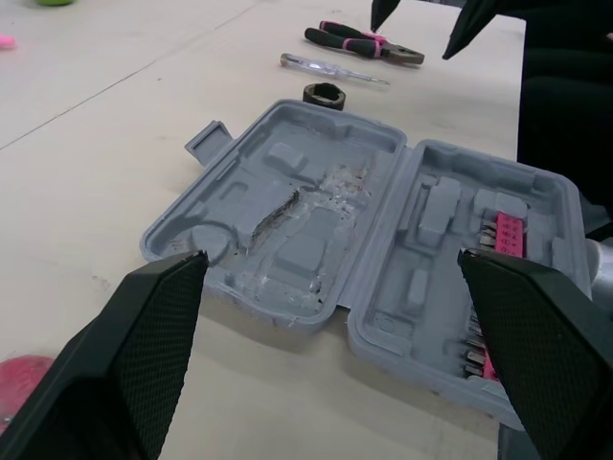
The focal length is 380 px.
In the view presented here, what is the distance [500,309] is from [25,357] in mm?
198

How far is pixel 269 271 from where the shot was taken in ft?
0.73

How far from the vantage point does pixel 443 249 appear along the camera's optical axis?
0.788ft

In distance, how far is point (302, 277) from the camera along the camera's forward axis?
0.22m

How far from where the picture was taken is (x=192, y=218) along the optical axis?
9.50 inches

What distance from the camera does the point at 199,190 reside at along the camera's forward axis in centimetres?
25.4

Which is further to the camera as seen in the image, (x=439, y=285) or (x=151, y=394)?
(x=439, y=285)

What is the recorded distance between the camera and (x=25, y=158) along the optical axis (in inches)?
11.52

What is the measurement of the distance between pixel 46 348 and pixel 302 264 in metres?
0.14

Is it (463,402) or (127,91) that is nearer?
(463,402)

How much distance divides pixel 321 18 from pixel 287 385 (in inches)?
21.34

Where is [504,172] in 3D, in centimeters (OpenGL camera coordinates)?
(15.6, 4.7, -29.2)

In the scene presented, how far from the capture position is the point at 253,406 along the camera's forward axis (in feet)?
0.58

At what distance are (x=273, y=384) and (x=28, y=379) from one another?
0.354 feet

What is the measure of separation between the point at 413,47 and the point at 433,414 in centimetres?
47.4

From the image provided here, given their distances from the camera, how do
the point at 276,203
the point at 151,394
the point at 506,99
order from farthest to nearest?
the point at 506,99, the point at 276,203, the point at 151,394

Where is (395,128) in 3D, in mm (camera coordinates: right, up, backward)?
(75, 86, -313)

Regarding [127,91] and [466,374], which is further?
[127,91]

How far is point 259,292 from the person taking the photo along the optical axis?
213mm

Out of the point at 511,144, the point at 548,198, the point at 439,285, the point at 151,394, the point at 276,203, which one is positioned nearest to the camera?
the point at 151,394

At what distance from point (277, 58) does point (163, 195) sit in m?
0.26

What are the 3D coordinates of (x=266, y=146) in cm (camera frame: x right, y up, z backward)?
(-3.1, 6.9, -30.7)

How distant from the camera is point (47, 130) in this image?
31.9 cm
